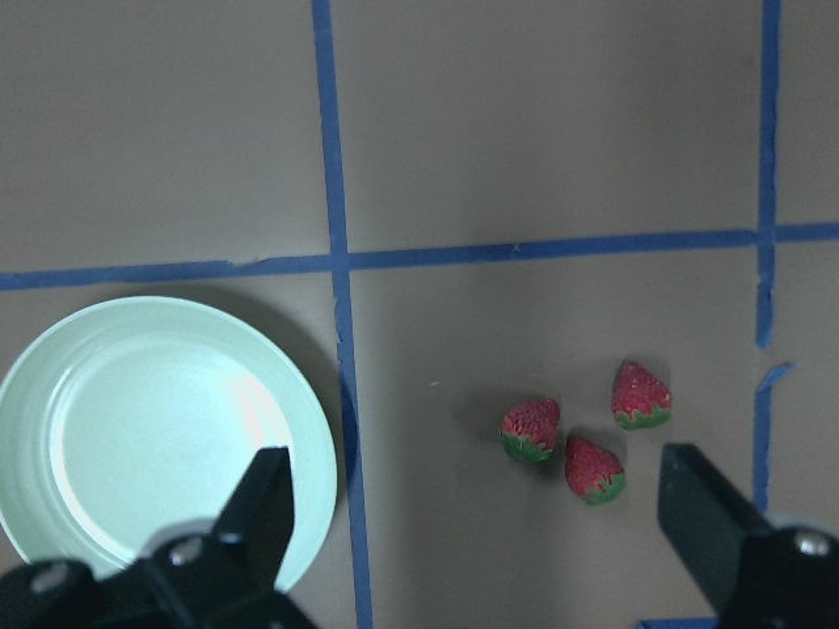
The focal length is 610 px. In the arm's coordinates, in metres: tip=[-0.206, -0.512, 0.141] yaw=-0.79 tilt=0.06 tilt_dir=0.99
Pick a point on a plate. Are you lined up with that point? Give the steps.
Plate: at (140, 405)
Where the gripper would land: (462, 330)
Error right in the picture ≈ -0.185 m
Error up in the picture ≈ -0.039 m
Picture right, in the arm's axes = (cos(yaw), sin(yaw)) = (cos(-0.79), sin(-0.79)) = (0.704, -0.710)
Picture up, in the arm's axes = (-sin(yaw), cos(yaw)) = (0.710, 0.704)
Move = error right × picture right + error up × picture up = -0.185 × (0.704, -0.710) + (-0.039) × (0.710, 0.704) = (-0.158, 0.104) m
New position = tip + move = (-0.206, -0.512) + (-0.158, 0.104) = (-0.364, -0.408) m
Length of the move = √((-0.158)² + 0.104²) = 0.189 m
Lined up (within 0.02 m)? 0.189 ≥ 0.02, so no
